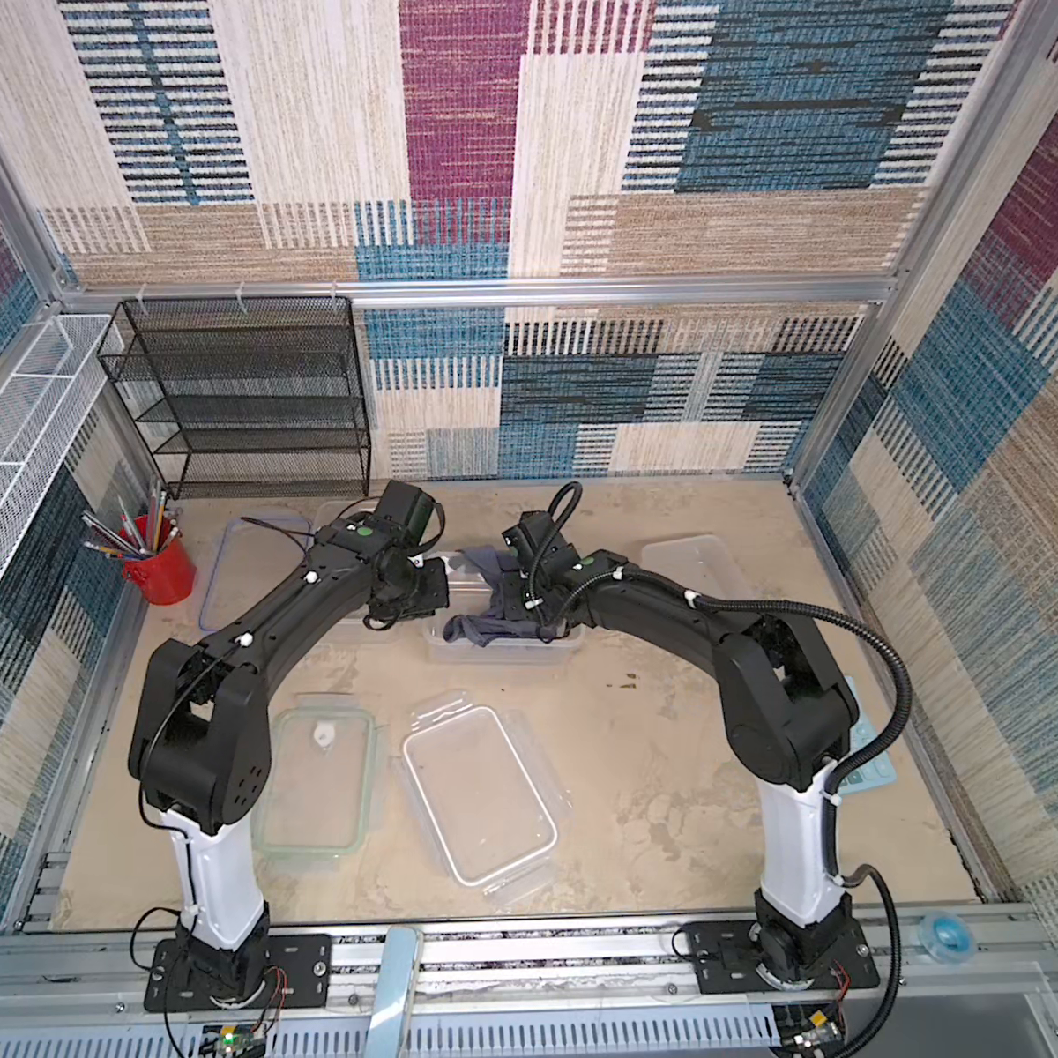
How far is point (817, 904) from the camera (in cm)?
63.1
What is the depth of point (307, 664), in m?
1.00
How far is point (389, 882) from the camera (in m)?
0.81
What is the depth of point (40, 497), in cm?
75.2
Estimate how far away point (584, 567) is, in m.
0.73
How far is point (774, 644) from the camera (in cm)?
58.2
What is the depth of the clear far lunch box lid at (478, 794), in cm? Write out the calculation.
Endpoints: (445, 874), (512, 715)
True size ≈ 22.1 cm
Size in the image = √((512 - 445)² + (874 - 715)²) = 173 px
Focal length ≈ 670 px
Distance from the camera = focal length · true size / size in the image = 670 · 22.1 / 173 = 85.6 cm
